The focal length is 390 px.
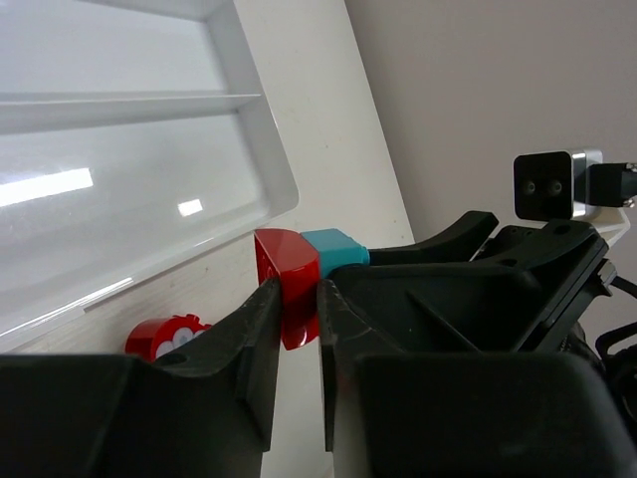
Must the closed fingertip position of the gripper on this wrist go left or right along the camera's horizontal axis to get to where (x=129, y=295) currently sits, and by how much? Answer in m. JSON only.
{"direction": "left", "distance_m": 0.117}

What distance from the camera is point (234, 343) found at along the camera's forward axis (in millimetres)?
85

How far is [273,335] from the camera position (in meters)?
0.11

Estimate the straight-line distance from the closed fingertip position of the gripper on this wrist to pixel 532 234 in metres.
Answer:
0.12

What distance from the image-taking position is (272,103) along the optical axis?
398 mm

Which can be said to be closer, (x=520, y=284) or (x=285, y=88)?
(x=520, y=284)

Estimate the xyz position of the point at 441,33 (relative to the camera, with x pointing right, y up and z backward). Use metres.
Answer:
(0.176, 0.307, -0.560)

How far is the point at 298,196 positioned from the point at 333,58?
272mm

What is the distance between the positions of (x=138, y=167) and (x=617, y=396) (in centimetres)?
31.3

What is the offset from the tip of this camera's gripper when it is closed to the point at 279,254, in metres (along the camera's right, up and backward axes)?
(-0.010, 0.012, -0.004)

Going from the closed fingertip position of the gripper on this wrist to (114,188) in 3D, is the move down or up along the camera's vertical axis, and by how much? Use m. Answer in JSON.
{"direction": "up", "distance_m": 0.052}

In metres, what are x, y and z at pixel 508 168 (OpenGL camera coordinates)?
(0.278, 0.112, -0.572)

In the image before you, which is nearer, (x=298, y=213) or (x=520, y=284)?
(x=520, y=284)

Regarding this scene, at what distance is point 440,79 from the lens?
0.58m

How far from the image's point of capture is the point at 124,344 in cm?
24.1

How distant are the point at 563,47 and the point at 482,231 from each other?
421mm

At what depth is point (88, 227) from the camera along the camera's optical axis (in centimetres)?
23.1

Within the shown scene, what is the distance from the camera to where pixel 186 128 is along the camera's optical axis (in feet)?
0.99

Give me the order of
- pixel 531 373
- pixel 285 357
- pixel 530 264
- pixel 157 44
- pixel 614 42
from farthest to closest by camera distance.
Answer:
pixel 614 42 → pixel 285 357 → pixel 157 44 → pixel 530 264 → pixel 531 373

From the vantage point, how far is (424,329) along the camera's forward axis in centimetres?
17.0

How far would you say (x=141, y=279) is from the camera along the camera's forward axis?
248mm

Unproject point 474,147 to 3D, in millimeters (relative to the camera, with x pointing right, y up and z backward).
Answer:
(233, 146, -587)

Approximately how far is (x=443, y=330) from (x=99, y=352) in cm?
19.5

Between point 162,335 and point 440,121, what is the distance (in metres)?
0.52

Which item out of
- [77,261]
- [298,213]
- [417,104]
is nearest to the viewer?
[77,261]

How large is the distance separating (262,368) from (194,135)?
26.2 cm
